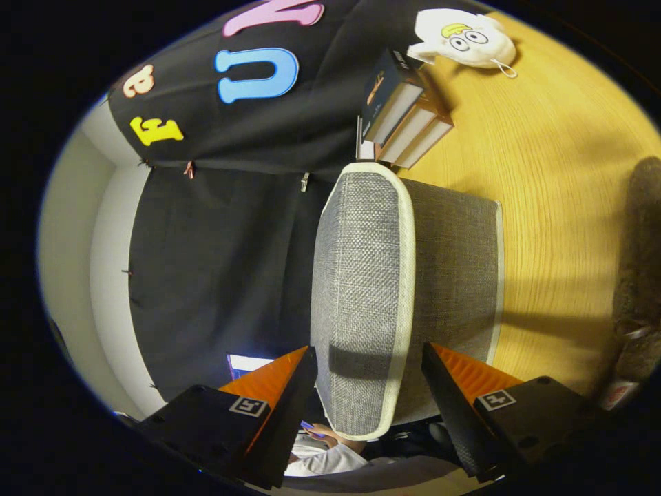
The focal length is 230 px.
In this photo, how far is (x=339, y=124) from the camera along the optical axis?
758 millimetres

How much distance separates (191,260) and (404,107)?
1.29 metres

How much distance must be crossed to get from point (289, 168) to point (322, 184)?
0.21m

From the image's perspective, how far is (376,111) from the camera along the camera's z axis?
0.28m

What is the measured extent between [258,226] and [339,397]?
112.1cm

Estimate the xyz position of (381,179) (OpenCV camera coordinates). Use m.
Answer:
(0.032, -0.051, 0.138)

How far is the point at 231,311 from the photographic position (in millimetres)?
1104

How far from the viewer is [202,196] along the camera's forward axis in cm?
116.7

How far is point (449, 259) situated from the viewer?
0.17 m

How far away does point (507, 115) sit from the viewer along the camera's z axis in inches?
6.35

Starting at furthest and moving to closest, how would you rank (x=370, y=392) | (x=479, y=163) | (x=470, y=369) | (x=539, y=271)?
(x=479, y=163), (x=539, y=271), (x=370, y=392), (x=470, y=369)

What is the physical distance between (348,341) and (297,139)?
987mm

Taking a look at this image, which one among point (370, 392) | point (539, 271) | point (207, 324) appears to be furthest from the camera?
point (207, 324)

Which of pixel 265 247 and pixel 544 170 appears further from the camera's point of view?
pixel 265 247

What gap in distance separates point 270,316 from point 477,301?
1100 millimetres

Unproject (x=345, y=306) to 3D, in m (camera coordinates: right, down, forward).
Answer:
(0.009, 0.041, 0.136)

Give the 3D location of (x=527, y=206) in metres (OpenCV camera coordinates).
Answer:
(0.190, -0.051, 0.156)

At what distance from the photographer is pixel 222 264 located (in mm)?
1128

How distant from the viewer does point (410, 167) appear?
0.41m

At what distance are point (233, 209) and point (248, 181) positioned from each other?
0.645ft

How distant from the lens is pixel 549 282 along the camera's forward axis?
0.411 ft

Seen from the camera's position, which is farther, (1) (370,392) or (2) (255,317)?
(2) (255,317)

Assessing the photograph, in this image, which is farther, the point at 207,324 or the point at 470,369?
the point at 207,324
